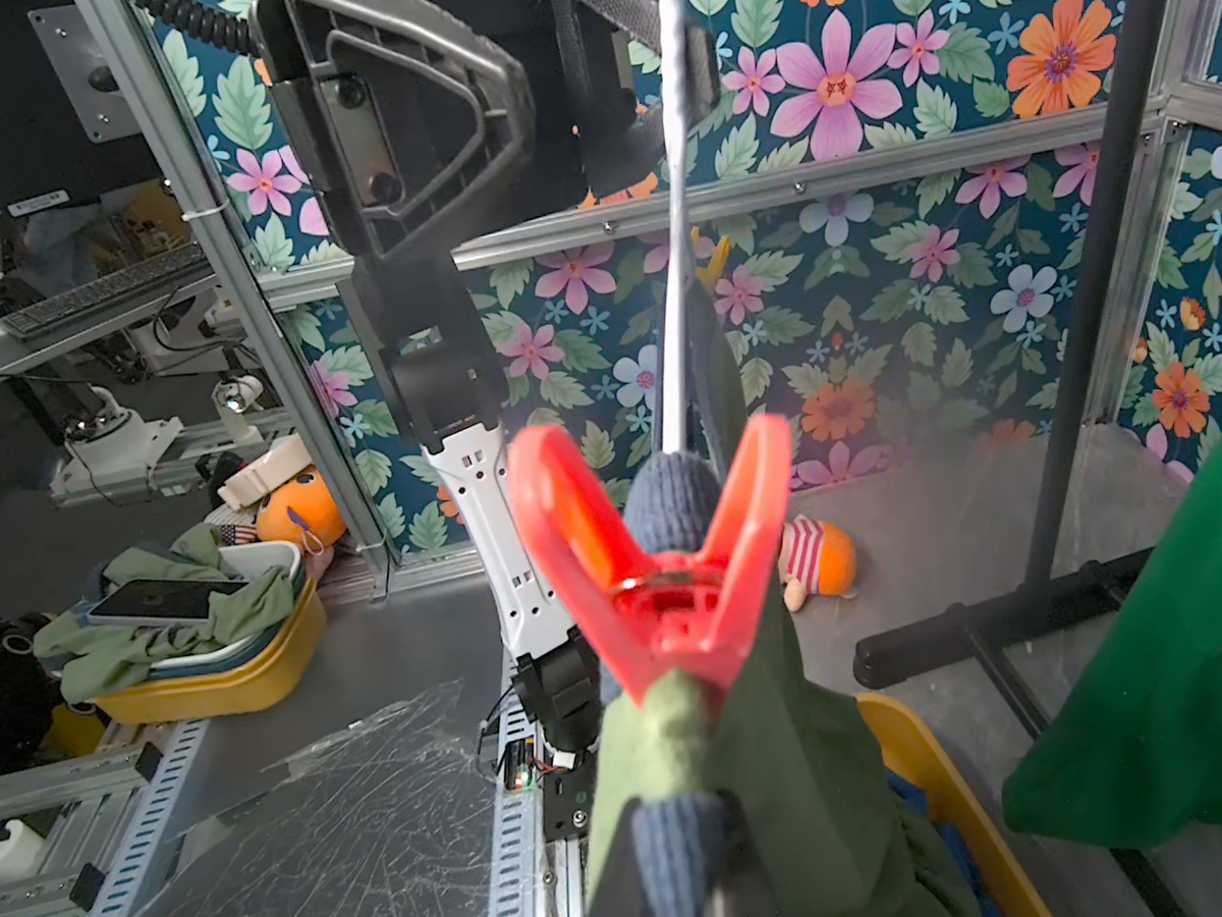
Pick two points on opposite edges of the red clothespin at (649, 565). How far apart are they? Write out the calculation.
Actual size ≈ 3.0 cm
Edge pixels: (541, 572), (776, 559)
Size in pixels = √((776 − 541)² + (572 − 559)²) = 235 px
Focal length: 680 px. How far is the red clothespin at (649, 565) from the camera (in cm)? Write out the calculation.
Distance = focal length × actual size ÷ size in pixels = 680 × 3.0 ÷ 235 = 8.7 cm
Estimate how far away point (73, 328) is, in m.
0.841
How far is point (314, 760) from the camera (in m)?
0.732
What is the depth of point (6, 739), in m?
1.212
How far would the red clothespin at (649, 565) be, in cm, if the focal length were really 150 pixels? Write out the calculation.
Distance = focal length × actual size ÷ size in pixels = 150 × 3.0 ÷ 235 = 1.9 cm
